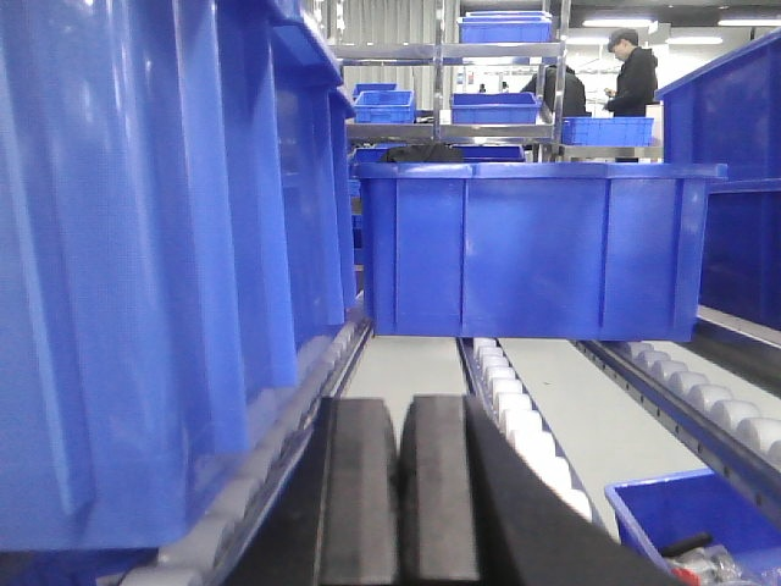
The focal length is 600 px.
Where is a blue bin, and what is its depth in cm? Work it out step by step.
Location: (583, 250)
Edges: (363, 246), (701, 254)
Apparent size = sqrt((701 - 363)^2 + (254 - 246)^2) = 338 px
Real size ≈ 32.4 cm
Depth = focal length * real size / apparent size = 600 * 32.4 / 338 = 57.5 cm
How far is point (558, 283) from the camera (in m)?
0.590
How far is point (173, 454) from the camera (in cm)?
20.3
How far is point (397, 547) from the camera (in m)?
0.075
